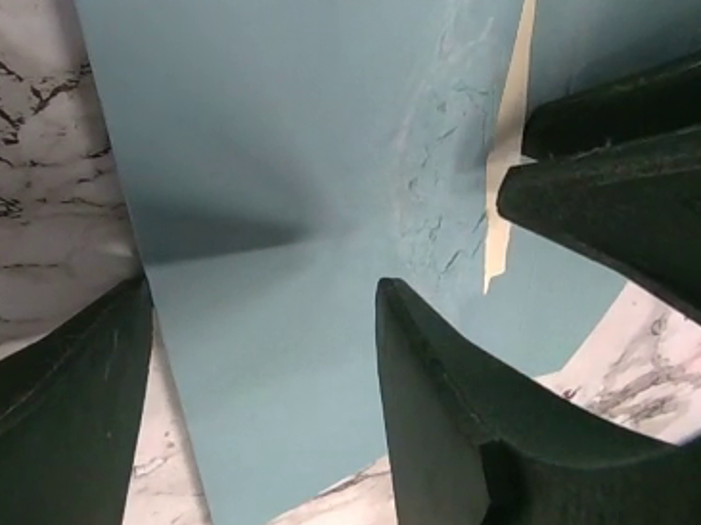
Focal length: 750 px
<question>How far back from the lens is the surface at (221, 365)? A rough figure will do.</question>
<answer>Somewhere near 17cm.</answer>
<question>What's the distance from my viewpoint to the surface at (393, 296)? A rough figure will do.</question>
<answer>I'd say 13cm.</answer>
<question>Say the depth of the surface at (659, 228). A rough figure will do.</question>
<answer>15cm, roughly.</answer>
<question>Estimate the distance between the camera and the surface at (320, 432). A rough figure will do.</question>
<answer>Around 22cm.</answer>
<question>Please determine whether the surface at (364, 50) is closer to the camera than the surface at (278, 250).</question>
<answer>Yep</answer>
